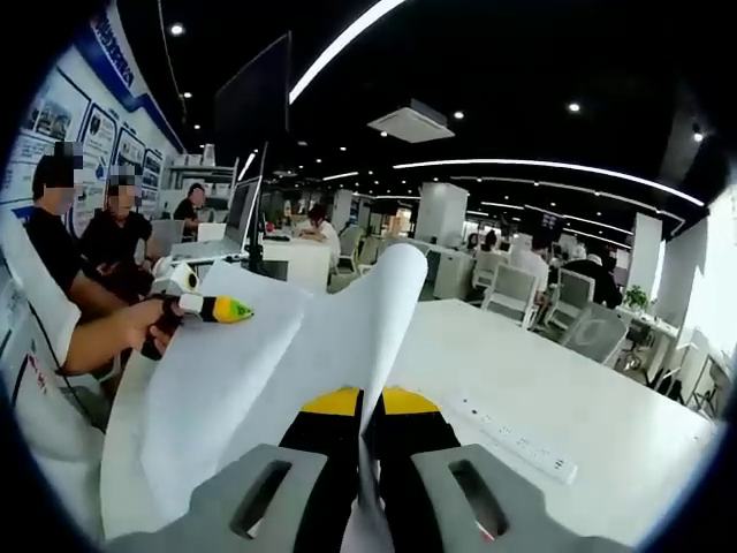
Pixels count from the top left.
Q: Where along the depth axis is pixel <530, 451>, counting from the camera?
A. 0.4 ft B. 0.8 ft C. 1.8 ft
A: B. 0.8 ft
Q: Where along the depth axis is pixel <176, 201>, counting from the camera?
A. 17.1 ft B. 4.0 ft C. 6.5 ft D. 10.6 ft
A: D. 10.6 ft
Q: Where along the depth axis is pixel <463, 234>, counting from the camera?
A. 39.9 ft B. 22.6 ft
A: B. 22.6 ft
Q: Where along the depth axis is pixel <496, 247>, counting from the camera?
A. 6.4 ft B. 22.0 ft C. 11.8 ft D. 40.9 ft
A: C. 11.8 ft
Q: Where along the depth axis is pixel <446, 191>, counting from the camera?
A. 128.6 ft B. 69.4 ft C. 37.5 ft D. 20.2 ft
A: D. 20.2 ft
Q: Where along the depth axis is pixel <209, 161>, counting from the camera?
A. 11.5 ft B. 20.8 ft
A: A. 11.5 ft
Q: Depth reading at pixel <405, 222>?
A. 19.2 ft B. 13.5 ft
A: A. 19.2 ft
